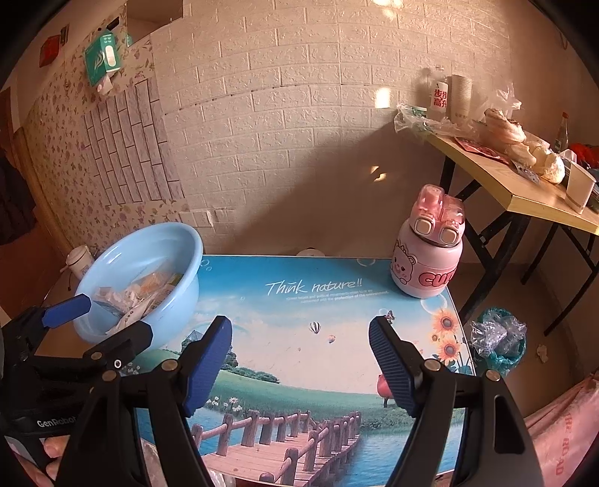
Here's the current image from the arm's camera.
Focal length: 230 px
I want to know how far the pink bear-faced bottle @ (426, 258) is from the camera. Report lengths in cm.

approximately 27.3 centimeters

How far back from the spot at (328, 413) is the spot at (420, 275) along the optical axis, in cm?

approximately 7.9 centimeters

Estimate the camera's range to the basin @ (149, 232). Report lengths in cm.

approximately 36.4 centimeters

Which one is closer up, the spot at (317, 351) or the spot at (425, 89)?

the spot at (317, 351)

Tell me by how much the spot at (112, 227) is farther from the camera than the spot at (404, 309). Report lengths in cm.

approximately 79.7 centimeters

How far into the scene is the spot at (244, 90), counting from the camera, in cm?

approximately 61.3 centimeters

